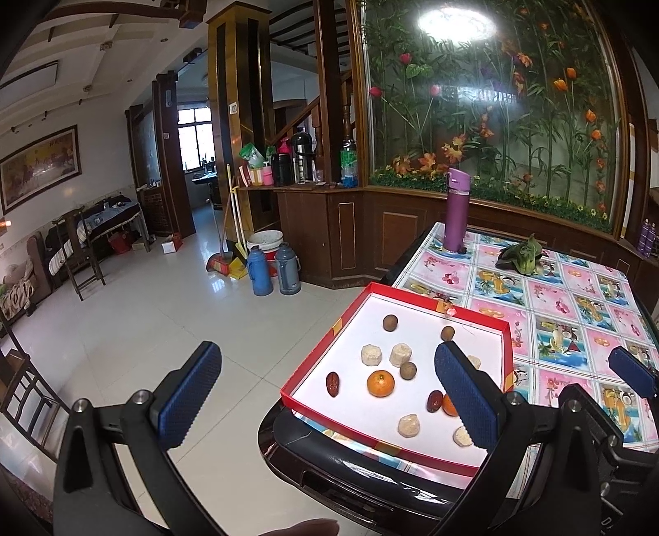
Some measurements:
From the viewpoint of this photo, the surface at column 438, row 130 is 117 cm away.
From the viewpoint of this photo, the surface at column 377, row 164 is 147 cm away.
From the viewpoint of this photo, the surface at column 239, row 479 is 67 cm away.
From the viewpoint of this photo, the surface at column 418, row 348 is 33 cm away.
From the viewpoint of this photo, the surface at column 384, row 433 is 22 cm away.
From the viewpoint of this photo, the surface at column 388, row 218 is 151 cm away.
